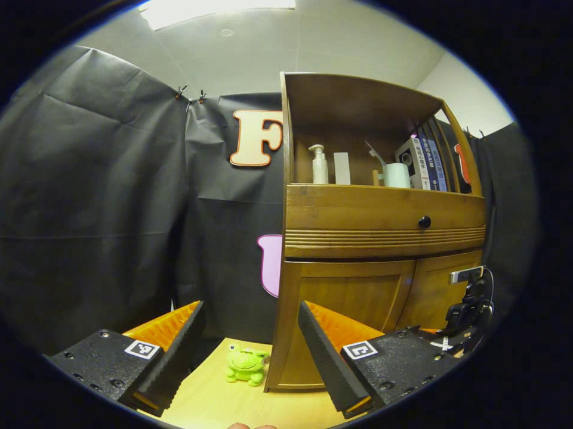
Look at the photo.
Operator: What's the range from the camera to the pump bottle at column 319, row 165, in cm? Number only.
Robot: 60.9
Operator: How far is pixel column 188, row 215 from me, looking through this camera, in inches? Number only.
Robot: 25.9
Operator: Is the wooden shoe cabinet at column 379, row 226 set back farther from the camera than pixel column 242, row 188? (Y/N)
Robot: N.
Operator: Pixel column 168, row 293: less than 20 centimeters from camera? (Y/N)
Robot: N.
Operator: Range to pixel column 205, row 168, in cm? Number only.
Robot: 73.4
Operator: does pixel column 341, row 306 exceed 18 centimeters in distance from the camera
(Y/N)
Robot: Y.
